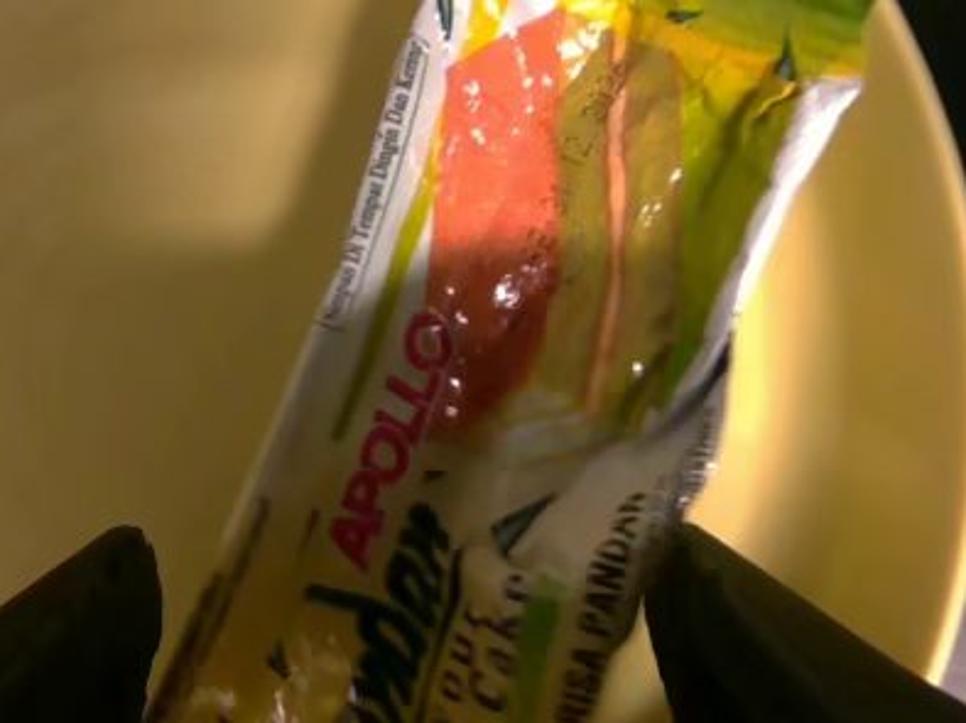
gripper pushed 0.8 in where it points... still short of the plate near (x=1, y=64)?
yep
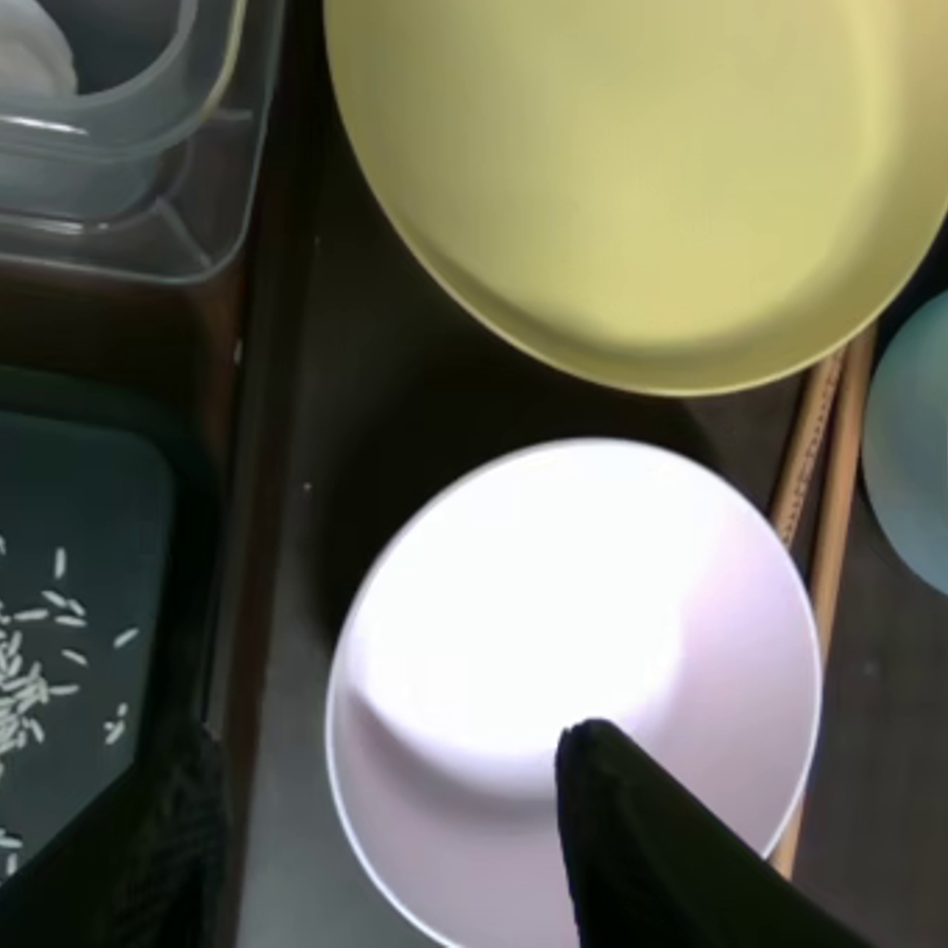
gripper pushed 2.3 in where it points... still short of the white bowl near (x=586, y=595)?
yep
